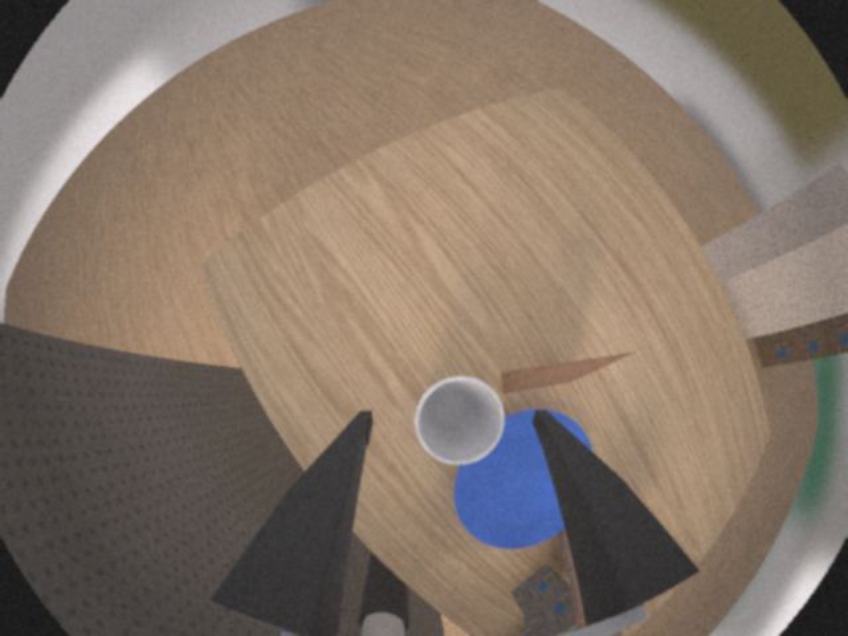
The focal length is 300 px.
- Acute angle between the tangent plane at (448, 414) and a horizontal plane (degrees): 0
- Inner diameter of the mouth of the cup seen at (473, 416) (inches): 4
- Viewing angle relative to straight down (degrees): 12
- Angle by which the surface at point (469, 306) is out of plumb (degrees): 90
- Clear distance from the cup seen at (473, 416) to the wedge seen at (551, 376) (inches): 2
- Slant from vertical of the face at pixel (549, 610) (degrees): 0
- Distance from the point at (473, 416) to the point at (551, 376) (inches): 5
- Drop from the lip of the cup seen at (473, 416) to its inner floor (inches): 4
